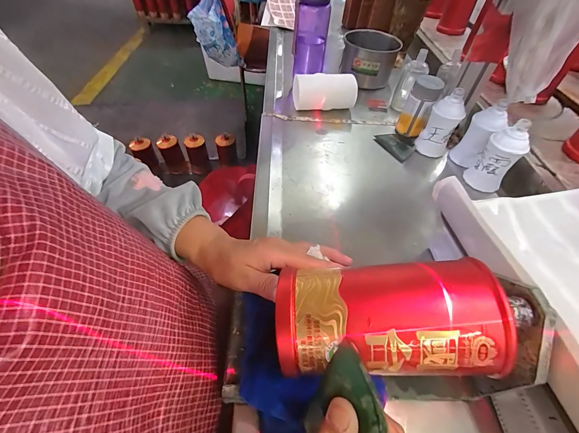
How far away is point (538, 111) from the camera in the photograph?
61.6cm

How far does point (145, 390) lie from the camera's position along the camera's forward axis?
215mm

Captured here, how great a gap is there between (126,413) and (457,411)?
0.974ft

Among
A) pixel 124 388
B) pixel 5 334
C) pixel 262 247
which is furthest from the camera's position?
pixel 262 247

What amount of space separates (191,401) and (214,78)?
229.5 cm

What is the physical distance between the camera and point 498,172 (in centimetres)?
45.6

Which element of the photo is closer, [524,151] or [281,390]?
[281,390]

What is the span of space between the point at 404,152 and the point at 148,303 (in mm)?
494

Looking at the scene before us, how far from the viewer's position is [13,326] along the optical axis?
0.443 ft

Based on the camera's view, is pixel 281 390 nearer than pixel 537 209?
Yes

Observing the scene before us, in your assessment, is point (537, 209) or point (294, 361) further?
point (537, 209)

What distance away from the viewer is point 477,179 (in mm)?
485

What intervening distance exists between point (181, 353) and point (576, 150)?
2.336 ft

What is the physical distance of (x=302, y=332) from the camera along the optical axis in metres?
0.203

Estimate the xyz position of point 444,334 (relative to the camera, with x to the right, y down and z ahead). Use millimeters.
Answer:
(105, 80, 189)

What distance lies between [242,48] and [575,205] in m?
1.484

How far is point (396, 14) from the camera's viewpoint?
765 millimetres

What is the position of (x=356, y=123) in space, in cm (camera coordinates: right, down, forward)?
(14.4, -20.3, 60.2)

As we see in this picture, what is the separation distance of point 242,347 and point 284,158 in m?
0.332

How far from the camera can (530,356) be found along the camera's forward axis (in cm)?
21.6

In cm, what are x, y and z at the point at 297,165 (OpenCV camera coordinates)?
(1.5, -9.1, 49.6)

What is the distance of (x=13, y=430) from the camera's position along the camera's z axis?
5.34 inches

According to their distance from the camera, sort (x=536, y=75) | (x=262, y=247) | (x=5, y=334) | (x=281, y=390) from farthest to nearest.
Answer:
(x=536, y=75)
(x=262, y=247)
(x=281, y=390)
(x=5, y=334)
